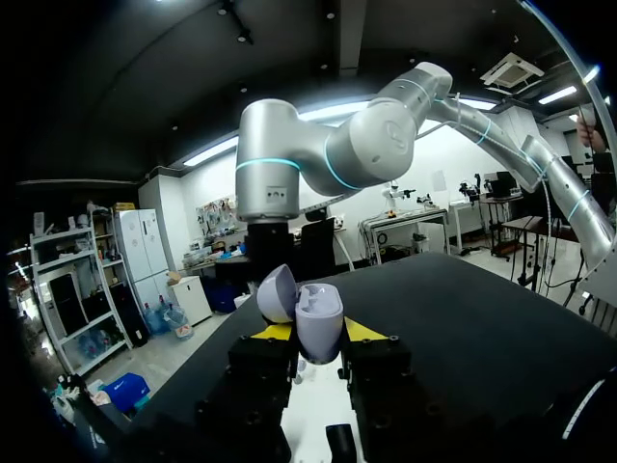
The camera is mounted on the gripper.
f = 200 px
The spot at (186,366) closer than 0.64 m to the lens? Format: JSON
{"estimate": true}

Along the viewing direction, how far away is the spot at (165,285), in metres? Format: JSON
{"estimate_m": 2.55}

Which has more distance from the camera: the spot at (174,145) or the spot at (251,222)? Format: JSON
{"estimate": "spot at (174,145)"}

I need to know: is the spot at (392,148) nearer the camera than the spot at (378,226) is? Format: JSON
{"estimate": true}

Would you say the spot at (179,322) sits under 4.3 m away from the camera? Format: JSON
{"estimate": true}

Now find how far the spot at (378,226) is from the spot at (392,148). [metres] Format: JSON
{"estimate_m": 2.06}

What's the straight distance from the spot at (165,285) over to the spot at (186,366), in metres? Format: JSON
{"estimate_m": 3.27}

